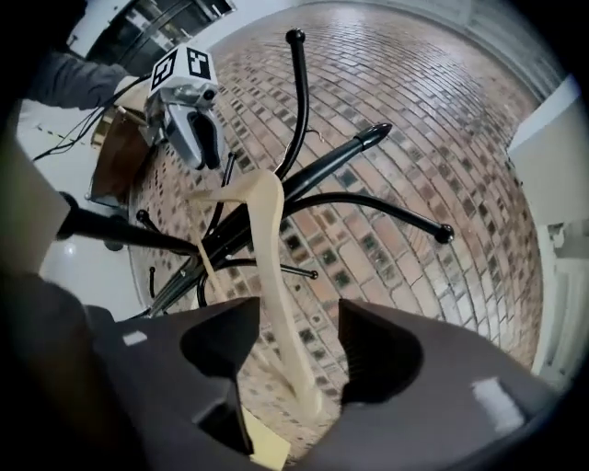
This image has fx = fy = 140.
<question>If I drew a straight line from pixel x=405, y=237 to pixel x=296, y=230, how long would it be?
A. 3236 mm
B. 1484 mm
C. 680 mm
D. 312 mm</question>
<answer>D</answer>
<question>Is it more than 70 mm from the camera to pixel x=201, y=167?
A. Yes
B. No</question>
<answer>A</answer>
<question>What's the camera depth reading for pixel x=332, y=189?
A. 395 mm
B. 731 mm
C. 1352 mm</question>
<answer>A</answer>
